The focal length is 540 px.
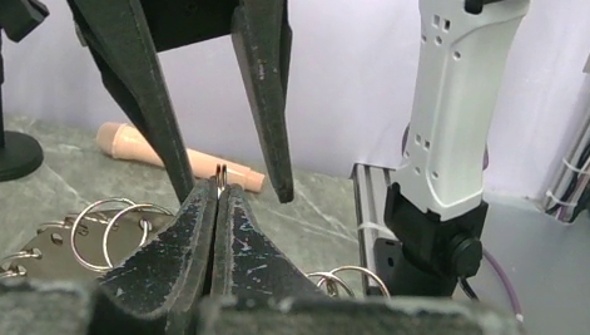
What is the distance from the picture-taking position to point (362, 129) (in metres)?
0.82

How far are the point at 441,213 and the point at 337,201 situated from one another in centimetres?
28.0

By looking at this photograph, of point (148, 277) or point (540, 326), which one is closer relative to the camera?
point (148, 277)

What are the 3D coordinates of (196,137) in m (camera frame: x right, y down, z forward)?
(-0.154, -0.047, 0.827)

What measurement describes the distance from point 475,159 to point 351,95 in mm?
347

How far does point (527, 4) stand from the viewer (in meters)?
0.39

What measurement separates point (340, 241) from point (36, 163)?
398mm

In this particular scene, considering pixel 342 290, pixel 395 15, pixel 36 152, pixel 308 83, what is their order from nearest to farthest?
1. pixel 342 290
2. pixel 36 152
3. pixel 395 15
4. pixel 308 83

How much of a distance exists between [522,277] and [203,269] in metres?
0.66

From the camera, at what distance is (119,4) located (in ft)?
0.48

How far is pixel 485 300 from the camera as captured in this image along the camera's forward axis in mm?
626

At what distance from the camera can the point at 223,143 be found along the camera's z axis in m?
0.83

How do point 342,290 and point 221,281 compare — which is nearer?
point 221,281

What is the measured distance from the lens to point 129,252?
570 millimetres

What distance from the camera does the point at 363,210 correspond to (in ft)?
2.43

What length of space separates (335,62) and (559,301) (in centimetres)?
40.1

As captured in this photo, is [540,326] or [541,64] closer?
[540,326]

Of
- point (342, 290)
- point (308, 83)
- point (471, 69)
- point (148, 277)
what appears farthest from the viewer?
point (308, 83)

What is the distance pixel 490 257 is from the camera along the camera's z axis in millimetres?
691

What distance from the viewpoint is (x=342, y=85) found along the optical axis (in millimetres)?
783

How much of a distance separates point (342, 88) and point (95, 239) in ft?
1.32

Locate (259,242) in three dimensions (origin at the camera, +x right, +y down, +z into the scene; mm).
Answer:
(-7, 14, 100)

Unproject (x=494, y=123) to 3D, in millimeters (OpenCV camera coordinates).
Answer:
(282, -64, 796)
